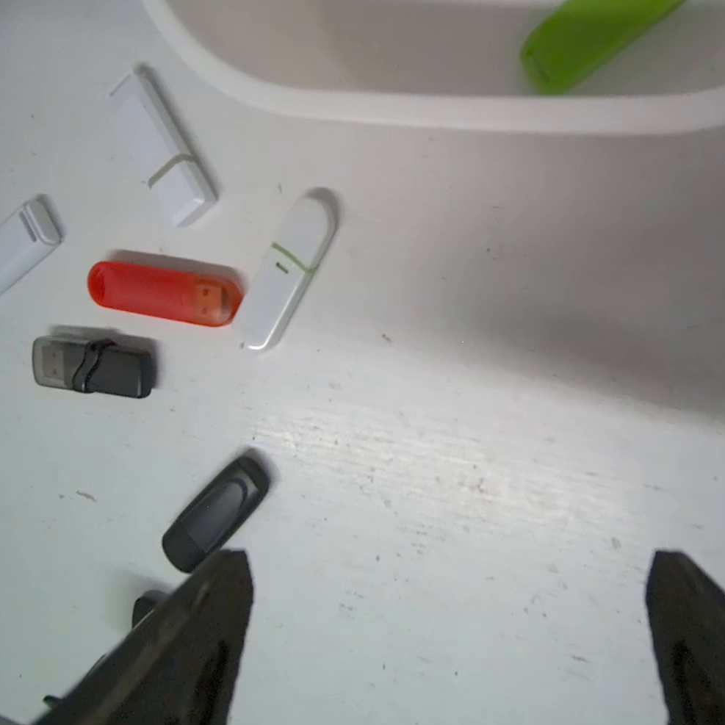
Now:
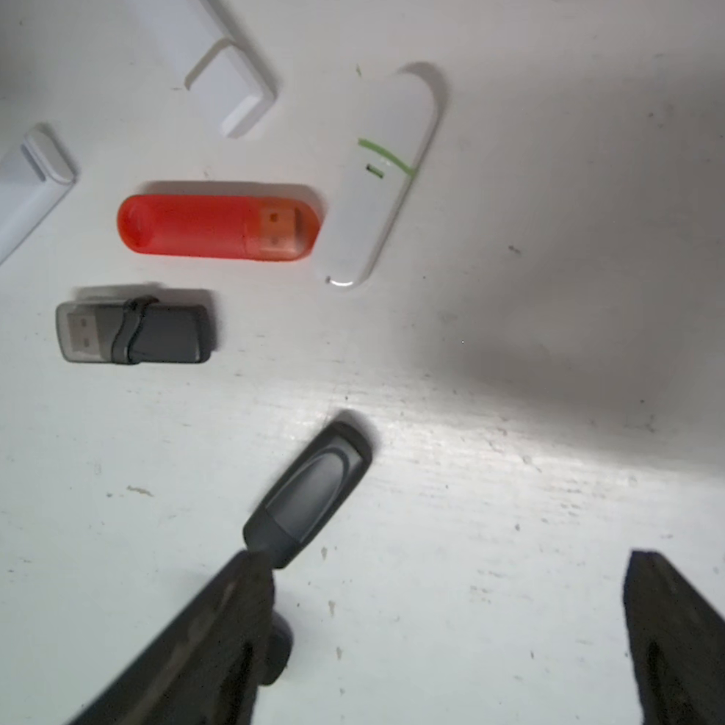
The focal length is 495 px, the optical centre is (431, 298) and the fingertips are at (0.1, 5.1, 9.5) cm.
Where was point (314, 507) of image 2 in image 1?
[219, 525]
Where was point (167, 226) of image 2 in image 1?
[125, 288]
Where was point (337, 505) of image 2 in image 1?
[237, 525]
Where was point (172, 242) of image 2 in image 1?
[128, 300]
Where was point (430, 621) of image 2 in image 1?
[306, 630]
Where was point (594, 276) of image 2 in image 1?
[443, 365]
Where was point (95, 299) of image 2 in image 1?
[66, 337]
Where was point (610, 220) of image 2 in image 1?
[456, 324]
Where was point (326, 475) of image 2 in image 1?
[230, 500]
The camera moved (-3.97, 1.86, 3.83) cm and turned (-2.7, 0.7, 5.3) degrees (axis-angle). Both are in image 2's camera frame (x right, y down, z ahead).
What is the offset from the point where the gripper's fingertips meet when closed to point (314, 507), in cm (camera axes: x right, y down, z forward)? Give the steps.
Same point in image 1: (219, 525)
Lens distortion: small
Corrected for the turn = (219, 525) rotated by (2.7, -0.7, -5.3) degrees = (237, 517)
Shift in x = 237 - 314 = -77 px
Pixels from centre = 237 - 431 = -194 px
Depth = (focal length * move right - pixels from centre * move ahead) / shift = (495 * (-3.97) - (-194) * 3.83) / (-77) = (-1965.15 - (-743.02)) / (-77) = -1222.13 / (-77) = 15.9 cm
Right of the camera ~ -3.8 cm
Down from the camera ~ 6.3 cm
From the fingertips = (right, down, depth) - fingertips = (-3.8, 6.3, 15.9) - (0.1, 5.1, 9.5) = (-3.9, 1.2, 6.4) cm
If I closed now, would that point be between the fingertips? no
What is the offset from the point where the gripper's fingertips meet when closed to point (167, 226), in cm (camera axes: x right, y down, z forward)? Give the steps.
Same point in image 1: (125, 288)
Lens distortion: small
Corrected for the turn = (125, 288) rotated by (2.7, -0.7, -5.3) degrees = (116, 293)
Shift in y = 293 - 226 = 67 px
Pixels from centre = 293 - 298 = -5 px
Depth = (focal length * move down - pixels from centre * move ahead) / shift = (495 * 1.86 - (-5) * 3.83) / 67 = (920.7 - (-19.15)) / 67 = 939.85 / 67 = 14.0 cm
Right of the camera = (x - centre x) * depth / focal length = (167 - 431) * 14.0 / 495 = -7.5 cm
Down from the camera = (y - centre y) * depth / focal length = (226 - 298) * 14.0 / 495 = -2.0 cm
From the fingertips = (right, down, depth) - fingertips = (-7.5, -2.0, 14.0) - (0.1, 5.1, 9.5) = (-7.6, -7.1, 4.5) cm
If I closed now, would that point be between the fingertips? no
